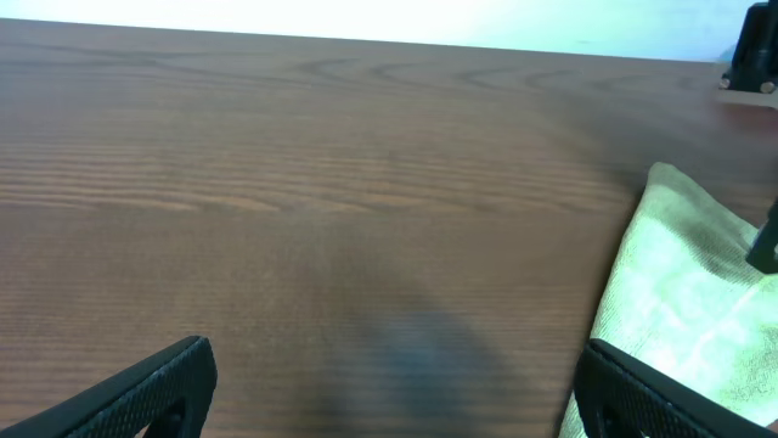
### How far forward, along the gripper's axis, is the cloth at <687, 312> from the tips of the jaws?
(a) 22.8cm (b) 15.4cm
(b) 15.4cm

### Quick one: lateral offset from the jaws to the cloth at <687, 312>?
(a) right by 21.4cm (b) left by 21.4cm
(a) right by 21.4cm

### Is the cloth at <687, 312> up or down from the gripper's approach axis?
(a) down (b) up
(a) down

